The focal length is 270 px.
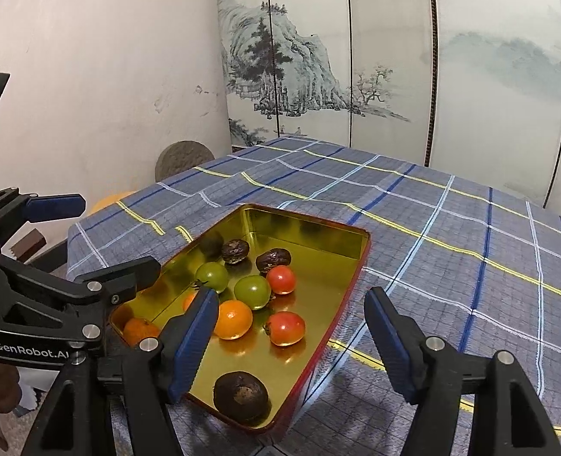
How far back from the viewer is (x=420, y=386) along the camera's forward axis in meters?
0.06

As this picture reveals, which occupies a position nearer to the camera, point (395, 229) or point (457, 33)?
point (395, 229)

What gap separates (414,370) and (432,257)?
11.45 inches

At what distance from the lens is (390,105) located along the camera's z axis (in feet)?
3.06

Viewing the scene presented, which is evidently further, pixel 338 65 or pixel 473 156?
pixel 338 65

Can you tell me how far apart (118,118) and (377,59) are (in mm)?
1465

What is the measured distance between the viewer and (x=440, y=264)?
0.29 m

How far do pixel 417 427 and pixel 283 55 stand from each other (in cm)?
158.8

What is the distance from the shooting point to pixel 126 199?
1.720 feet

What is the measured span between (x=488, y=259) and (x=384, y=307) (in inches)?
12.39

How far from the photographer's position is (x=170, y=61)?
4.538 feet

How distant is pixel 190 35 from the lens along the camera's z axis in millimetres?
1375

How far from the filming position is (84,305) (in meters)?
0.09

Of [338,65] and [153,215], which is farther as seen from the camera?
[338,65]

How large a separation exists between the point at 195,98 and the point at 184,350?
6.346ft

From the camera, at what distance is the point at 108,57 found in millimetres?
1066

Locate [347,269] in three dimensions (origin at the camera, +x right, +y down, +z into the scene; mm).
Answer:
(79, 50, 304)

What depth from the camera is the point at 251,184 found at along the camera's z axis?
52.2 cm

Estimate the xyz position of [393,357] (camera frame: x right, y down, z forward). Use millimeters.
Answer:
(38, 45, 77)

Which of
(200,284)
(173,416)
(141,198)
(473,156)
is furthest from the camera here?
(473,156)

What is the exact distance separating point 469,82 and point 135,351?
991 millimetres

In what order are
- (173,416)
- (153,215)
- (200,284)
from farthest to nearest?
(153,215) → (200,284) → (173,416)

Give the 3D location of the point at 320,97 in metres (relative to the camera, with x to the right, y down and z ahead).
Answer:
(0.205, -0.684, 1.264)
